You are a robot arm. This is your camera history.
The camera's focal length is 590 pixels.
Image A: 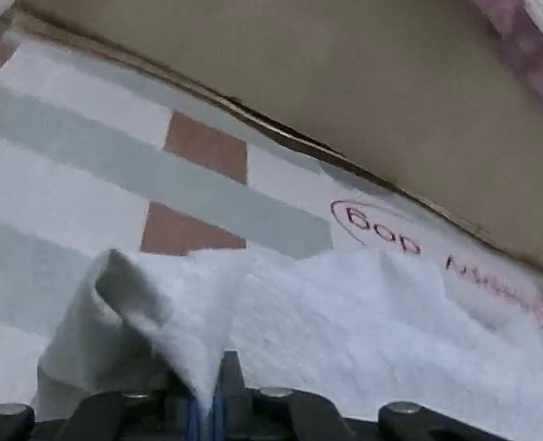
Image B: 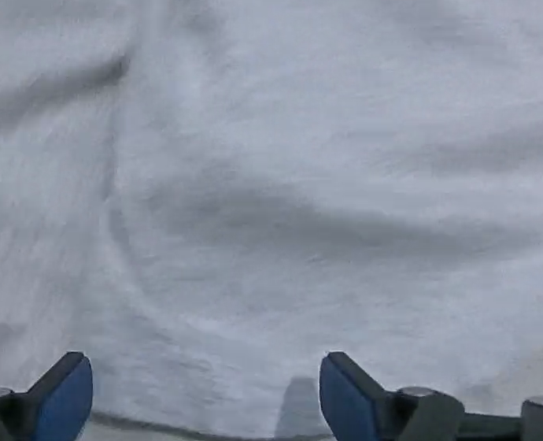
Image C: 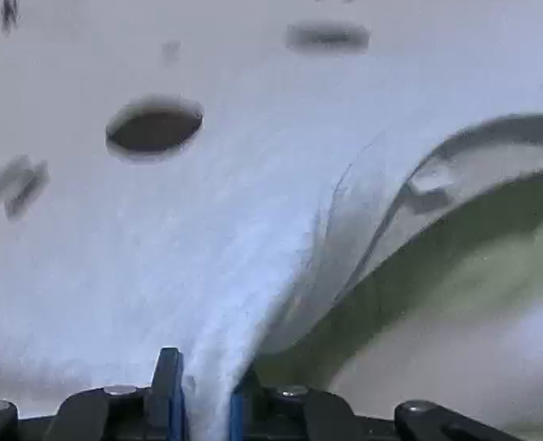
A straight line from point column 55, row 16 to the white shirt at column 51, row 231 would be 196 mm long.
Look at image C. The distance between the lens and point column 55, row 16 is 404 mm.
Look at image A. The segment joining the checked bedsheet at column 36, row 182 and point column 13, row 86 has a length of 104 mm.
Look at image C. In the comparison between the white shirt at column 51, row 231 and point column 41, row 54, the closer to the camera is the white shirt at column 51, row 231.
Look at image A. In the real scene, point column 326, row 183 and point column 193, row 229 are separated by 179 mm, point to point.
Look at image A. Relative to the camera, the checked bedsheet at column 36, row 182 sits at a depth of 320 mm.
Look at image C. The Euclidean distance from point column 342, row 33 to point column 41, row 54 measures 214 mm.
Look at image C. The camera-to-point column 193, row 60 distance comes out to 381 mm.
